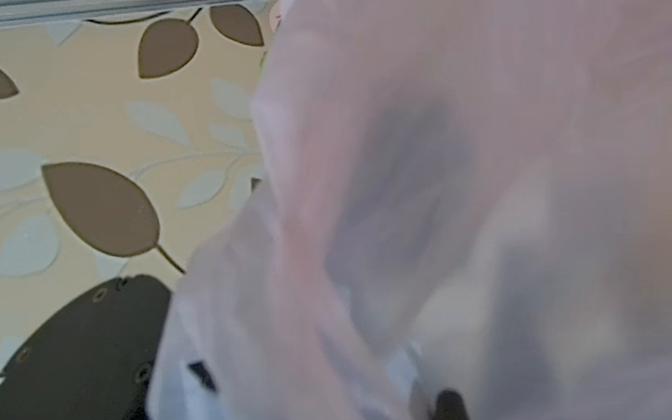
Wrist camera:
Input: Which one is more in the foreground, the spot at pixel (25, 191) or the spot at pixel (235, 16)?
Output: the spot at pixel (25, 191)
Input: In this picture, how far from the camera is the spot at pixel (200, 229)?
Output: 75.0cm
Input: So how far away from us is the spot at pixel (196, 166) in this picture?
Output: 76.2cm
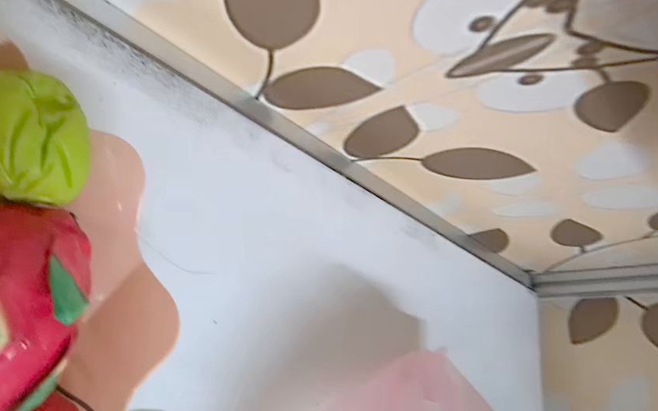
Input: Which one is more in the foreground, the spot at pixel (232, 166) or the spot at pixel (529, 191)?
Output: the spot at pixel (232, 166)
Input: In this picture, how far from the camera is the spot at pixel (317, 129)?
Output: 57.5cm
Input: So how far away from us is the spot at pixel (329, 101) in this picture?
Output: 53.3cm
